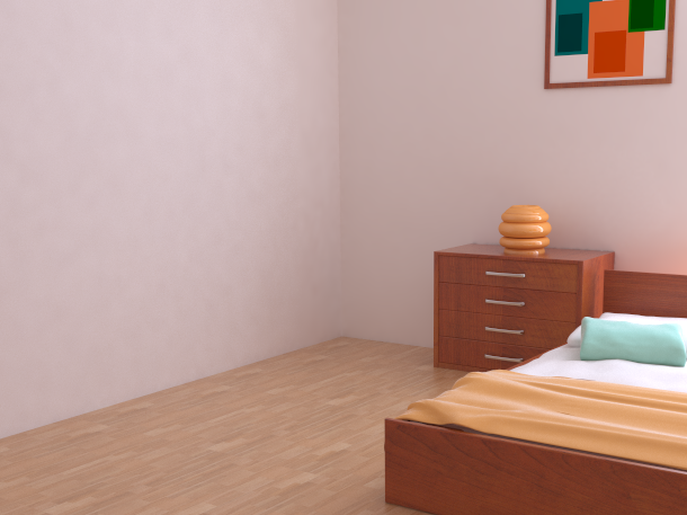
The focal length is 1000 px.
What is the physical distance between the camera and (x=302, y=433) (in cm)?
417

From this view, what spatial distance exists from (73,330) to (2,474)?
2.95 feet

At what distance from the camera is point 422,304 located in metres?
5.80

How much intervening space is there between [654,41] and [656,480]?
8.96 feet

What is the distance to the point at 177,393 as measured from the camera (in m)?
4.83

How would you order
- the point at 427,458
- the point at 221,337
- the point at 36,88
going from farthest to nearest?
the point at 221,337 → the point at 36,88 → the point at 427,458

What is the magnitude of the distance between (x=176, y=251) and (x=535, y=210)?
5.92 feet

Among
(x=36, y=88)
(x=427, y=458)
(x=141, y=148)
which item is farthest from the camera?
(x=141, y=148)

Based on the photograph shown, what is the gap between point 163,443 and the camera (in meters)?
4.05

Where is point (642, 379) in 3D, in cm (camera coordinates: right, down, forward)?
(112, 46, 376)

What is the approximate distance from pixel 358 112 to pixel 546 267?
1.63 m

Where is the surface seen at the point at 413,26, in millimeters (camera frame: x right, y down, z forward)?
(388, -1275, 5642)

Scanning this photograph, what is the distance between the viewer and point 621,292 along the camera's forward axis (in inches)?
191

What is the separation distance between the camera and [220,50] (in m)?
5.12

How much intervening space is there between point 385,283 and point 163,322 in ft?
5.09

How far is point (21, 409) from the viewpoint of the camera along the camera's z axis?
4.22 metres

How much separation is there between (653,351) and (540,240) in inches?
46.3

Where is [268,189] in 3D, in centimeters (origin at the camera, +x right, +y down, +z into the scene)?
(-41, -37, 550)

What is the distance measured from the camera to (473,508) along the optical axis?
317 centimetres

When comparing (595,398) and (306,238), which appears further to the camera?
(306,238)

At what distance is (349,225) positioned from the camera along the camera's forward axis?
6040 mm

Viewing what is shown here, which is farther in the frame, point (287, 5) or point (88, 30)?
point (287, 5)

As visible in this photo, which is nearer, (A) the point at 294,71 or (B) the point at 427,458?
(B) the point at 427,458
